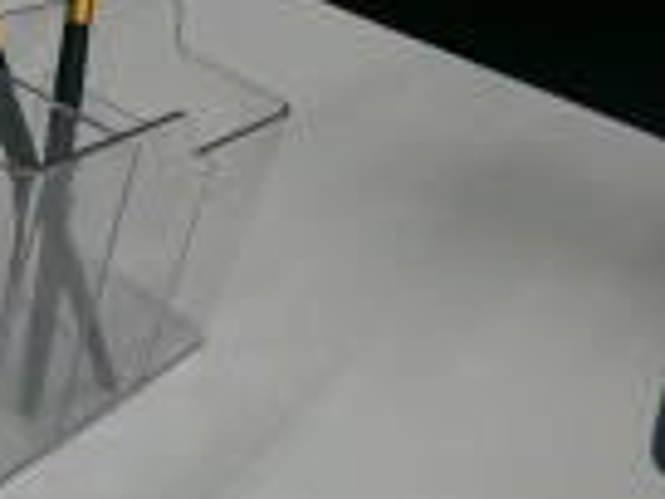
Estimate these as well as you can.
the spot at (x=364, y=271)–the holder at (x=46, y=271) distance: 0.217 meters
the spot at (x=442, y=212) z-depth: 0.506 meters
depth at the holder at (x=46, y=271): 0.231 meters
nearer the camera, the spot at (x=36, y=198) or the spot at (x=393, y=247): The spot at (x=36, y=198)
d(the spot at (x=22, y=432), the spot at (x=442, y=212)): 0.282 meters
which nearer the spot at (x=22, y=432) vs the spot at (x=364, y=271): The spot at (x=22, y=432)
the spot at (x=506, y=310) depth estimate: 0.444 meters
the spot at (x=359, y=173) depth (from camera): 0.514 meters
